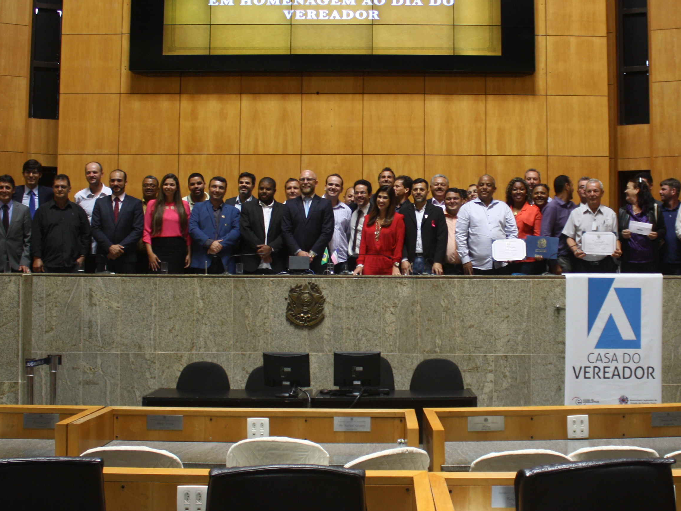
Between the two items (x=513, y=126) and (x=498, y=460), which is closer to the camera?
(x=498, y=460)

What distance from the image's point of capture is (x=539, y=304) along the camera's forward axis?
6.76m

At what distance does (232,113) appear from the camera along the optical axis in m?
10.9

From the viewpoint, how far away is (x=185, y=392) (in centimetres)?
573

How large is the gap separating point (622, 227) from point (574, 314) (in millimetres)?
1376

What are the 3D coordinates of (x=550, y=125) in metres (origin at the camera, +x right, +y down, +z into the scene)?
(2.98, -1.85, 10.53)

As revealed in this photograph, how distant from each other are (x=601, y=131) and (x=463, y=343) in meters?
5.12

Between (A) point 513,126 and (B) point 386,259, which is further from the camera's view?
(A) point 513,126

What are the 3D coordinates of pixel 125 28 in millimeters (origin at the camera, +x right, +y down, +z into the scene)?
(-3066, -3260, 11008)

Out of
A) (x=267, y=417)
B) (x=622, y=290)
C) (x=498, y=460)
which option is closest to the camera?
(x=498, y=460)

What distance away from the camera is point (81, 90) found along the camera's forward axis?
36.2ft

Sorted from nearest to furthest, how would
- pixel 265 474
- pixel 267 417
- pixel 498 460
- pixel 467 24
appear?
pixel 265 474
pixel 498 460
pixel 267 417
pixel 467 24

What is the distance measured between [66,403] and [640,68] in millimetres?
9246

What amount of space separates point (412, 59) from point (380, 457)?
7966 mm

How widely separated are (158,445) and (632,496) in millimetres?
2951

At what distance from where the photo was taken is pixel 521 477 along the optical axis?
2.13 meters

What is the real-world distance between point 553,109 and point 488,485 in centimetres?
861

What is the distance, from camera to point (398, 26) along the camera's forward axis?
1047 cm

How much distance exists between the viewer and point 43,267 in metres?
7.59

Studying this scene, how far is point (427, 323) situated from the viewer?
22.6 feet

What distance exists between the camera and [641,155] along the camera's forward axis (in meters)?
11.2

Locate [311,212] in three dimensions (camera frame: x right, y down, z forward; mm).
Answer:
(-270, -424, 7428)

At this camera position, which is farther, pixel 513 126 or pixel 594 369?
pixel 513 126
